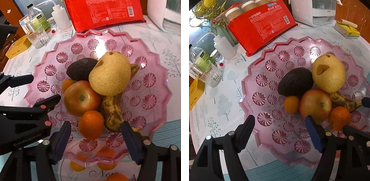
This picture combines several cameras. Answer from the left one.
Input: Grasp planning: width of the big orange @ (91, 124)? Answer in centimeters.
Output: Around 3.6 centimeters
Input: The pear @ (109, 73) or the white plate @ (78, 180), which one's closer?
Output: The pear
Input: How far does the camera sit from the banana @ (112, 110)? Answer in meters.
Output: Around 0.156 meters
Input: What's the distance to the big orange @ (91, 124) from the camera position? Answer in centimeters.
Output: Around 13.5 centimeters
